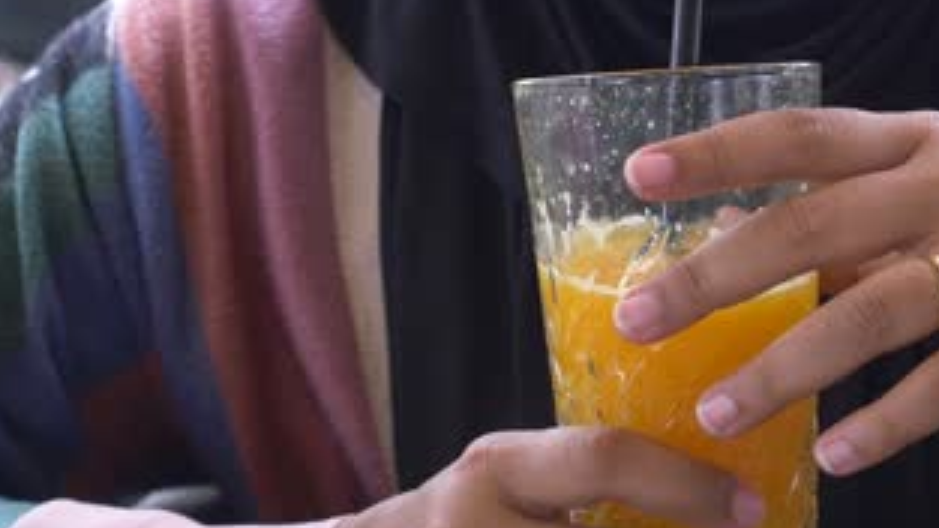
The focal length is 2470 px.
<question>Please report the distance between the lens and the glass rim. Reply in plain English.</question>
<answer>59.9cm, roughly.</answer>
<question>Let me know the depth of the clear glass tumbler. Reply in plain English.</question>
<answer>Maybe 61.2cm.</answer>
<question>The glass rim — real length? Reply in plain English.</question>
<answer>around 7.6cm</answer>
